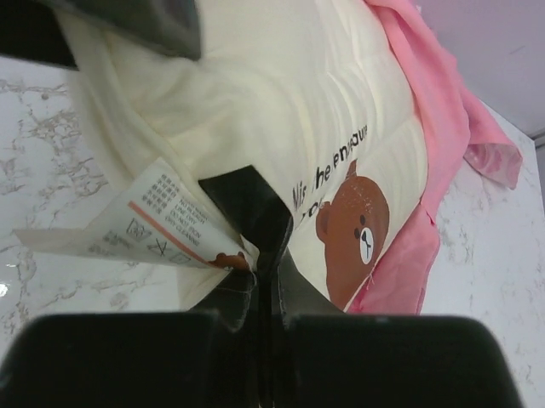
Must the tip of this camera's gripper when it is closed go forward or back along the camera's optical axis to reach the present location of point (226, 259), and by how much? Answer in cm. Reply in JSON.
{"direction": "back", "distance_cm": 3.1}

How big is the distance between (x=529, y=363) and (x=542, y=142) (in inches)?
18.54

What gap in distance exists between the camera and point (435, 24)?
1.796 feet

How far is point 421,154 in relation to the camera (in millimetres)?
318

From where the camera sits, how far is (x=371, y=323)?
0.109 ft

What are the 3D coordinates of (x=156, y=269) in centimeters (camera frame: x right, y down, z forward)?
(-9.2, 5.2, 26.7)

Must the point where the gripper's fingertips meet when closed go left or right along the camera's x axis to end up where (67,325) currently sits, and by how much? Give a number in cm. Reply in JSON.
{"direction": "left", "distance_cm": 1.9}

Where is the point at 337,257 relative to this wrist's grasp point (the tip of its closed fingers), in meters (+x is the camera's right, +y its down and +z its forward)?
(0.041, 0.010, 0.046)

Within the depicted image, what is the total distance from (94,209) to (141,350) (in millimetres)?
261

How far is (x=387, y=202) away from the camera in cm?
25.1

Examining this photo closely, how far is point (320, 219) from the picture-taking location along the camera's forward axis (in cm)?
19.0

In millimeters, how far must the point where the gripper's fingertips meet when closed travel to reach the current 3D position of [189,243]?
43

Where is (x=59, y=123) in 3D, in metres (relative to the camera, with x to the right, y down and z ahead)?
(-0.173, -0.066, 0.269)

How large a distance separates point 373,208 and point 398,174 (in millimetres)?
61

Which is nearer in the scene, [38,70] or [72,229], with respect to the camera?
[72,229]

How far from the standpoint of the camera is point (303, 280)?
0.325 ft

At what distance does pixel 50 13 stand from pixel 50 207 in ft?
0.633

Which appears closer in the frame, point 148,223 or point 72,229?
point 148,223

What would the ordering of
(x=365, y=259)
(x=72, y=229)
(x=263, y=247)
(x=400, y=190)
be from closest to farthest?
(x=263, y=247), (x=365, y=259), (x=72, y=229), (x=400, y=190)

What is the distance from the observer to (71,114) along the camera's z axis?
27.6 centimetres

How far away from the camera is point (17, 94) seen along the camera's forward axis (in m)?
0.261

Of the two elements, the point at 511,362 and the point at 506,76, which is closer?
the point at 511,362

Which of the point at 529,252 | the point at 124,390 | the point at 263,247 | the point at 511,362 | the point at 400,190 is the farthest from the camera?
the point at 529,252

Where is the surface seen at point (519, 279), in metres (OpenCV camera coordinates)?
(0.370, 0.111, 0.489)

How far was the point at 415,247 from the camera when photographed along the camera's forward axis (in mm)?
298

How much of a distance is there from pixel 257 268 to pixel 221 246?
0.016 meters
